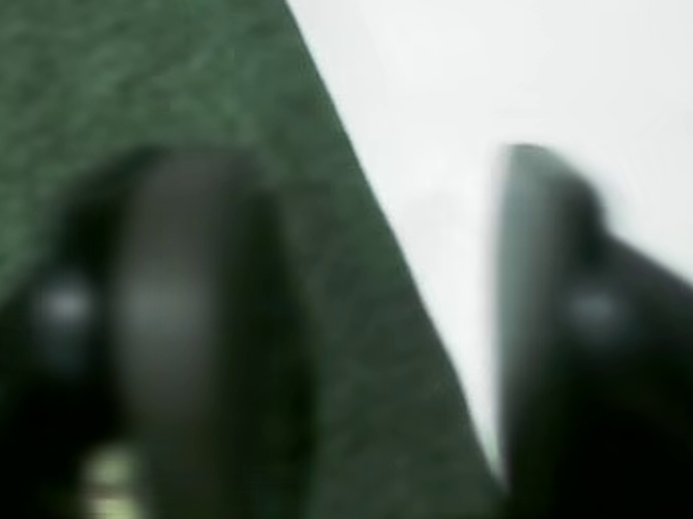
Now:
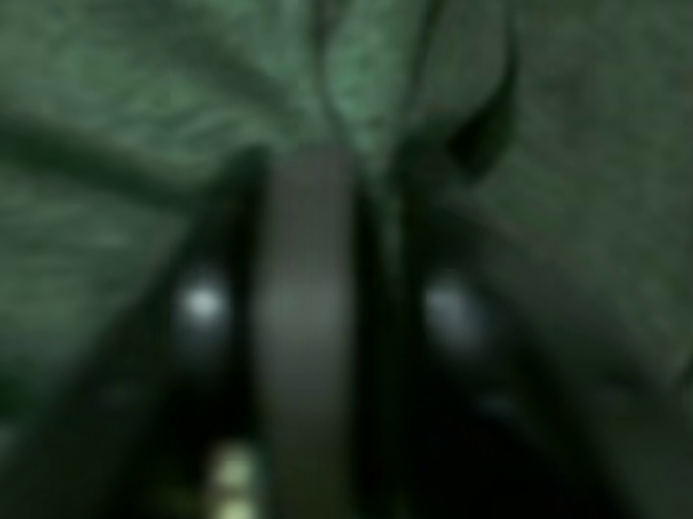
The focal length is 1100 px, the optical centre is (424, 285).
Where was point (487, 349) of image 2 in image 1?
on the gripper
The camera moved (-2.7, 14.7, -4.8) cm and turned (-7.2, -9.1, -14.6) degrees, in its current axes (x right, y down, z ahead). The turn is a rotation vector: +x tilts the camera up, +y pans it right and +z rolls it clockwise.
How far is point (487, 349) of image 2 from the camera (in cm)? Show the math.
Match in image 1: it moves with the camera, so can't triangulate
Depth by eye ≈ 9.1 cm
